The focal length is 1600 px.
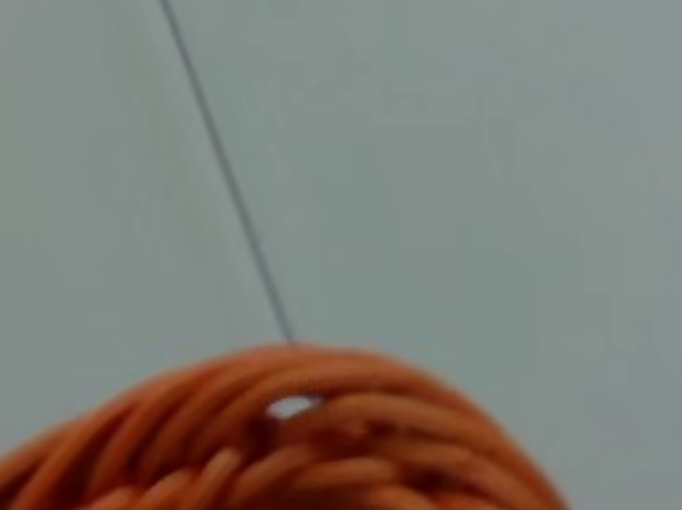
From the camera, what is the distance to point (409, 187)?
0.54m

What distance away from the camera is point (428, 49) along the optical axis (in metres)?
0.53

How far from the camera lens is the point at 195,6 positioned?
0.57 m

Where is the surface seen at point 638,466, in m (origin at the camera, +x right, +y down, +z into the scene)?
(0.095, 0.068, 0.521)

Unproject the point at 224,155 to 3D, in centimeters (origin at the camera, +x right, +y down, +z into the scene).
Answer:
(-4.2, -3.6, 57.2)

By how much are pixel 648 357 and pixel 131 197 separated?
198 millimetres

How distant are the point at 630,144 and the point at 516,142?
3.8cm

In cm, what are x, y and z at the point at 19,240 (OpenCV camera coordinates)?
(-12.3, -0.6, 61.5)

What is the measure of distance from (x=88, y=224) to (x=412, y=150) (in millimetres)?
135

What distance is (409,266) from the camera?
547 mm

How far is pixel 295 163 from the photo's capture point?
0.56 m

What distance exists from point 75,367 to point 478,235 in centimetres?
17.2

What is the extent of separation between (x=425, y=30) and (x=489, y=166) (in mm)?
50

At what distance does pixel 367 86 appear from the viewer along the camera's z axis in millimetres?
546

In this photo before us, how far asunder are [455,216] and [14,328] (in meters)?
0.19

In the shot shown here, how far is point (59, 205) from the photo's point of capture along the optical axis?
23.82 inches

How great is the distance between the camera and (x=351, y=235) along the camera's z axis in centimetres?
55.4

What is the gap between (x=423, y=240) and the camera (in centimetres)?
54.4
